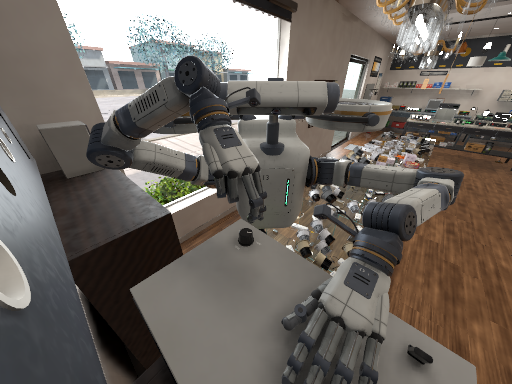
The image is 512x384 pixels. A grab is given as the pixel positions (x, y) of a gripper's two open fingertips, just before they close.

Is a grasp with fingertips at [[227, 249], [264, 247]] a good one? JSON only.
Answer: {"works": false, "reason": "misses"}

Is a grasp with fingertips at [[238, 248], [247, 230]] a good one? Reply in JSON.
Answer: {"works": true}

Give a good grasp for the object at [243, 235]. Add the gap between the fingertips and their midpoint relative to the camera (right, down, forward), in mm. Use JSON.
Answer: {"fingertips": [[228, 241], [263, 239]], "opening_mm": 77, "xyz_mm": [-23, 108, 411]}

